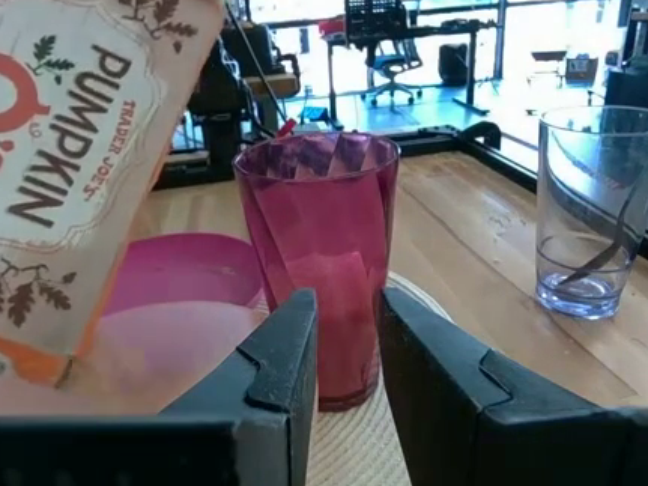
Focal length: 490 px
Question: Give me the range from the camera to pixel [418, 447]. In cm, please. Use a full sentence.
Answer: In camera coordinates, pixel [418, 447] has a depth of 8.2cm.

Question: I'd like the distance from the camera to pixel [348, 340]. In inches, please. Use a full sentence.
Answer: Pixel [348, 340] sits 11.0in from the camera.

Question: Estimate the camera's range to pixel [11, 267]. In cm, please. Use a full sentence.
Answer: The range from the camera to pixel [11, 267] is 20.3cm.

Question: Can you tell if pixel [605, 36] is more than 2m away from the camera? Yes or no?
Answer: yes

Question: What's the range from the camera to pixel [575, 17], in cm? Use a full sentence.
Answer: The distance from the camera to pixel [575, 17] is 414.7cm.

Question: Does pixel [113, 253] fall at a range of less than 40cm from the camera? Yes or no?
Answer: yes

